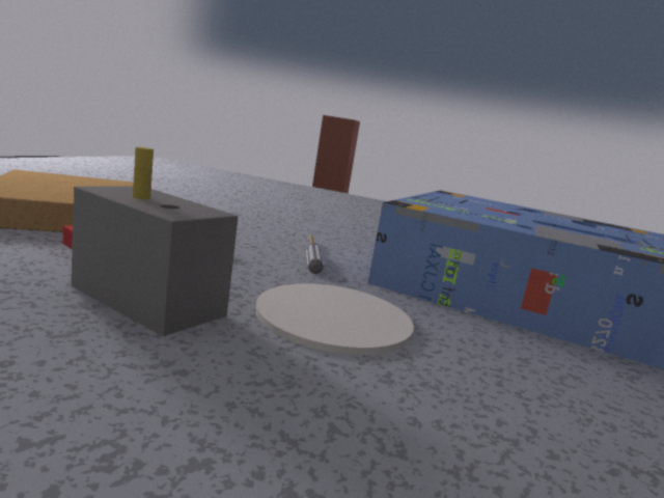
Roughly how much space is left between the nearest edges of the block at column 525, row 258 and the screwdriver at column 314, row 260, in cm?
3.4 cm.
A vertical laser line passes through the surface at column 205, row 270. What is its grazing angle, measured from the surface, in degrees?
0 degrees.
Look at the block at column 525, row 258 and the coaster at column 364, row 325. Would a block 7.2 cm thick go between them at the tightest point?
No.
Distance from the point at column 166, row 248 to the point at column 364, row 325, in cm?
11.4 cm.
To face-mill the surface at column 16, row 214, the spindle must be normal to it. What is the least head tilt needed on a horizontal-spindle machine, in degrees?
0 degrees.
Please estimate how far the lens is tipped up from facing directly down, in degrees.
76 degrees.
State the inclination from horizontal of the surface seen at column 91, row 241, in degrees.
90 degrees.
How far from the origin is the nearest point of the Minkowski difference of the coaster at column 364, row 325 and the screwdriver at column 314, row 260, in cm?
3.0 cm.
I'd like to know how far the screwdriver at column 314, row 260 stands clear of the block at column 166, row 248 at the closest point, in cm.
10.3 cm.
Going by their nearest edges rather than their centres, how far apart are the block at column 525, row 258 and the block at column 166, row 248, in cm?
12.8 cm.
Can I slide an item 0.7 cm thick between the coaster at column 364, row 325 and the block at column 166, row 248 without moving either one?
Yes.
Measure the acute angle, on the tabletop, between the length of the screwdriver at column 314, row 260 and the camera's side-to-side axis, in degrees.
86 degrees.
